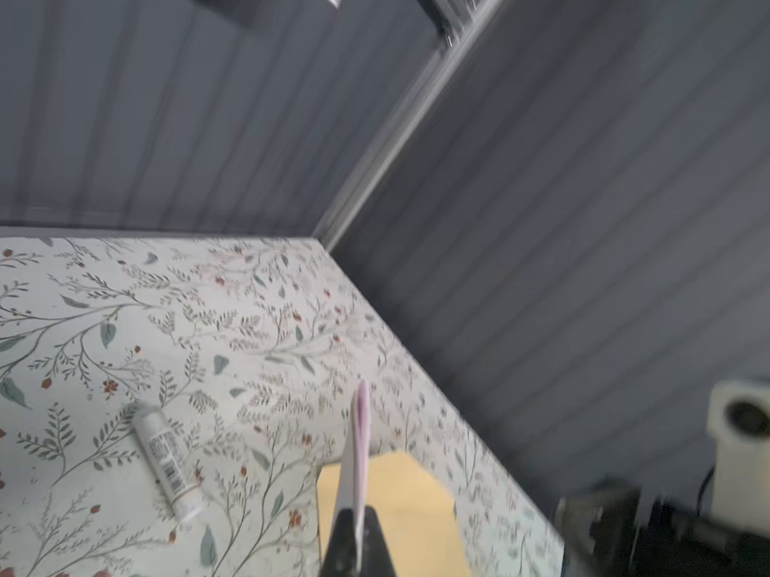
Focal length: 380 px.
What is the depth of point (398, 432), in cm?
57.1
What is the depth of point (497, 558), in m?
0.523
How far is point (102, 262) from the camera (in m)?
0.446
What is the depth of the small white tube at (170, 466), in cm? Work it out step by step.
Real size: about 10.4 cm
Edges: (141, 403), (194, 515)
Apparent size = sqrt((194 - 141)^2 + (515 - 403)^2) = 124 px
Depth = focal length * real size / apparent size = 380 * 10.4 / 124 = 31.9 cm
